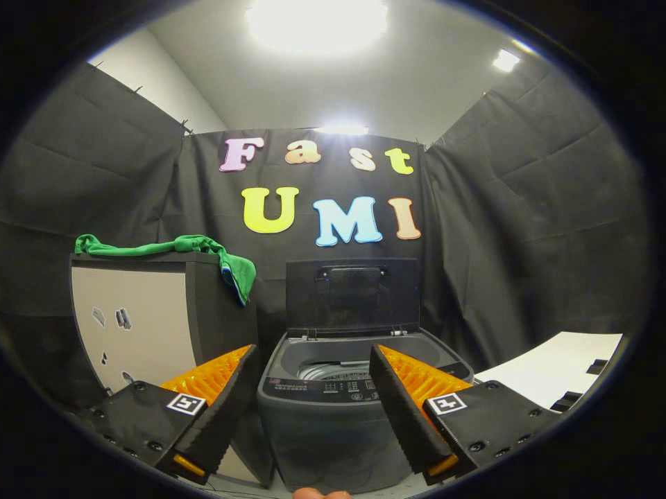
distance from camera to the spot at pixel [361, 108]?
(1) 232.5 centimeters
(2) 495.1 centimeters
1
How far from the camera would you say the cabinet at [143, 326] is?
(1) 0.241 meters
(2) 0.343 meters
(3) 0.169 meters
1
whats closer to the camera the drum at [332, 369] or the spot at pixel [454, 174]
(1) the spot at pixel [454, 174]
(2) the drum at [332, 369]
2
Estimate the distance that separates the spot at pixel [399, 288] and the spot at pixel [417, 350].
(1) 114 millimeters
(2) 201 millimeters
2
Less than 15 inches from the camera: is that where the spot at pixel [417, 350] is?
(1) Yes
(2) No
2
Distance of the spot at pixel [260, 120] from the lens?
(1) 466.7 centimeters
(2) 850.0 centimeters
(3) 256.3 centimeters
3
